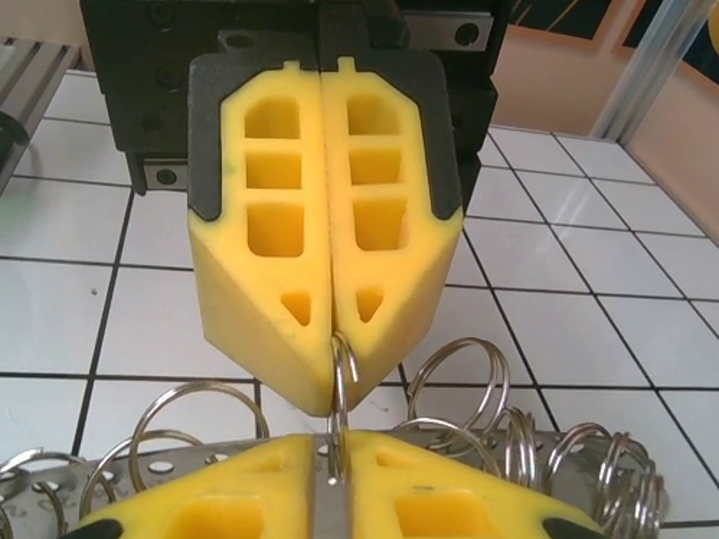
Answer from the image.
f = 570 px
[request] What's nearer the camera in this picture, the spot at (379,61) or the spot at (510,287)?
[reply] spot at (379,61)
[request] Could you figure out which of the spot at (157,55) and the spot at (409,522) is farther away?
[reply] spot at (157,55)
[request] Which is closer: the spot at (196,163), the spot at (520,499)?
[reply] spot at (520,499)
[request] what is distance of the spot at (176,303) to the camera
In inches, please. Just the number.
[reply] 15.4
